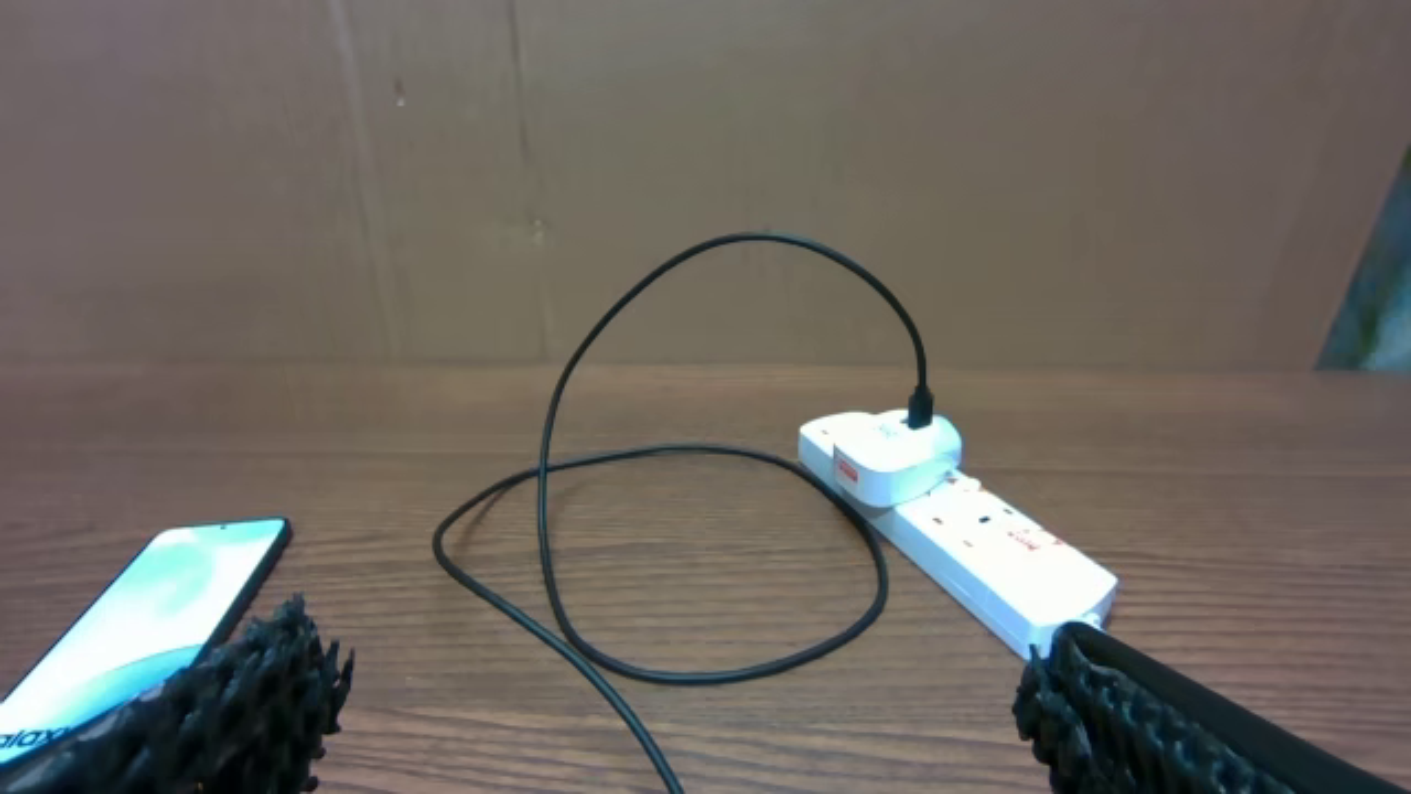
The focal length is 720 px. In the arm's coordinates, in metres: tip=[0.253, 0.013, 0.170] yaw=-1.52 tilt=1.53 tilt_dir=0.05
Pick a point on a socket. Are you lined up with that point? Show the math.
Socket: at (995, 550)
Where the gripper would land if it went straight down: below the image
Error right in the image ~ 0.143 m
Error up in the image ~ 0.211 m
Image right, in the arm's axes = (cos(yaw), sin(yaw)) = (cos(-1.52), sin(-1.52)) = (0.051, -0.999)
Image up, in the arm's axes = (-sin(yaw), cos(yaw)) = (0.999, 0.051)
Move = error right * image right + error up * image up = 0.143 * (0.051, -0.999) + 0.211 * (0.999, 0.051) = (0.218, -0.132) m
New position = tip + move = (0.253, 0.013) + (0.218, -0.132) = (0.471, -0.119) m
Distance to move = sqrt(0.218**2 + (-0.132)**2) = 0.255 m
Lined up (within 0.02 m)? 0.255 >= 0.02, so no
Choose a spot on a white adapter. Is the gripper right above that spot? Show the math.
White adapter: at (876, 451)
Where the gripper would land if it went straight down: below the image
Error right in the image ~ 0.092 m
Error up in the image ~ 0.263 m
Image right, in the arm's axes = (cos(yaw), sin(yaw)) = (cos(-1.52), sin(-1.52)) = (0.051, -0.999)
Image up, in the arm's axes = (-sin(yaw), cos(yaw)) = (0.999, 0.051)
Move = error right * image right + error up * image up = 0.092 * (0.051, -0.999) + 0.263 * (0.999, 0.051) = (0.267, -0.078) m
New position = tip + move = (0.253, 0.013) + (0.267, -0.078) = (0.520, -0.065) m
Distance to move = sqrt(0.267**2 + (-0.078)**2) = 0.278 m
Lined up (within 0.02 m)? 0.278 >= 0.02, so no
